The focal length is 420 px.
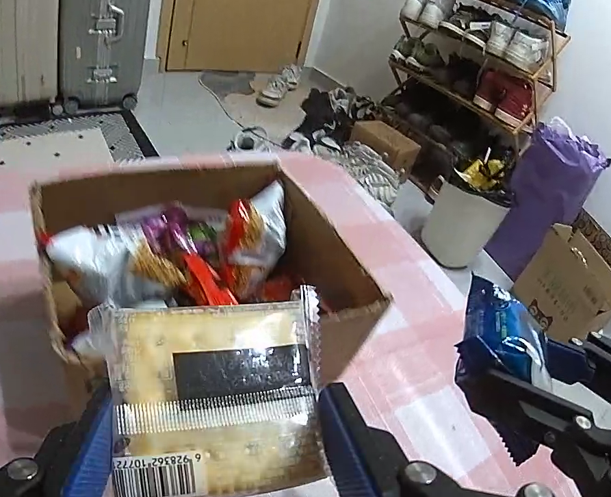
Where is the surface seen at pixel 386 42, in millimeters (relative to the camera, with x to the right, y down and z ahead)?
(480, -1118, 2114)

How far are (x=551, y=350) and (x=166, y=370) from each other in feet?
0.685

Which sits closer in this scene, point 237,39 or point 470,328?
point 470,328

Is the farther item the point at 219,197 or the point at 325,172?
the point at 325,172

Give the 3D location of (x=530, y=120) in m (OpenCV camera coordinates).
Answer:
(0.900, -0.509, 1.454)

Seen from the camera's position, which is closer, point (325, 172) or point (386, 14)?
point (325, 172)

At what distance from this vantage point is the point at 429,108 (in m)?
1.784

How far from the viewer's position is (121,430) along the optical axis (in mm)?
102

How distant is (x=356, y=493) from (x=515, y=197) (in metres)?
1.434

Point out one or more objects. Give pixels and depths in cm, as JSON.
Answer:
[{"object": "shoe rack", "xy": [480, 49], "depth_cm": 141.4}, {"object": "cardboard box", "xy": [337, 261], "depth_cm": 30.7}, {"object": "white bin", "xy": [464, 224], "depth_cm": 132.7}, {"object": "floor stand suitcases", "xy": [105, 22], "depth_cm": 131.1}]

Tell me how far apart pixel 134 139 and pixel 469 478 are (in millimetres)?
1485

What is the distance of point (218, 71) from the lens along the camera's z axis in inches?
89.52

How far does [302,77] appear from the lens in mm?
2428

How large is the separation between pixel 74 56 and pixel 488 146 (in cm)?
164.9

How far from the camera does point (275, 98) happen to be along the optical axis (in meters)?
2.012

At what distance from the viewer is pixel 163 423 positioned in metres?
0.106

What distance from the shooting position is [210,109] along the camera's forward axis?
5.977 ft

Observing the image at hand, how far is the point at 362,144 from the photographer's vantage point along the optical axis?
64.28 inches
